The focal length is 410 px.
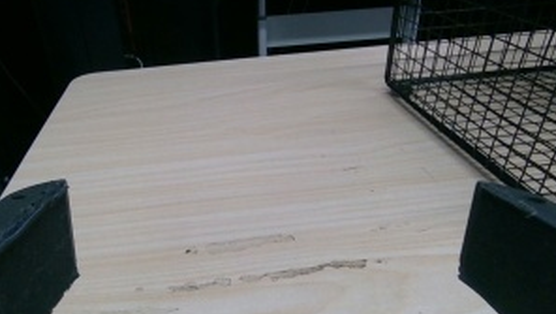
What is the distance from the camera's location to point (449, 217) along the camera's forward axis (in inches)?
9.35

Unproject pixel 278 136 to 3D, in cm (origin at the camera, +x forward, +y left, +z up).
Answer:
(32.4, 0.0, 1.6)

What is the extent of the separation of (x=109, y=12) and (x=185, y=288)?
4.244ft

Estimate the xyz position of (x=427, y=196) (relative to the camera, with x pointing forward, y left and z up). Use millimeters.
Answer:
(254, -88, -24)

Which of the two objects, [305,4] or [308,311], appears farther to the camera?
[305,4]

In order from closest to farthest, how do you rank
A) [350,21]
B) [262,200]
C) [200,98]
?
[262,200] < [200,98] < [350,21]

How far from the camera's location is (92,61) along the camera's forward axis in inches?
51.08

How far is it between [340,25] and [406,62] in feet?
4.679

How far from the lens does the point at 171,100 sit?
1.283ft

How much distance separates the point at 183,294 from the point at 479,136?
0.243 metres

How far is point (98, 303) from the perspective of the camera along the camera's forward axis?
179 millimetres

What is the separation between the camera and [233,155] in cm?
29.9

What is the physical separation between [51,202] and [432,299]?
16.8cm

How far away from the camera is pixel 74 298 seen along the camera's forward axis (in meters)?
0.181

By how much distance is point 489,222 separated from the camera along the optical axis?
0.083 metres

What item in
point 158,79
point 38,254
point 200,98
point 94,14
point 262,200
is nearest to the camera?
point 38,254

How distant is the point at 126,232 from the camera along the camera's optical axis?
0.223m

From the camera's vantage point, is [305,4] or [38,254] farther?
[305,4]

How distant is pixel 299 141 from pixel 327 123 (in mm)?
40

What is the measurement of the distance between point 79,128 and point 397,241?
10.79 inches

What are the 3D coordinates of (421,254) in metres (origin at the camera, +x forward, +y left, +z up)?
(0.210, -0.071, -0.049)

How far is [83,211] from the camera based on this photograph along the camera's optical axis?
24.0cm

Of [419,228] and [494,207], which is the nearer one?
[494,207]
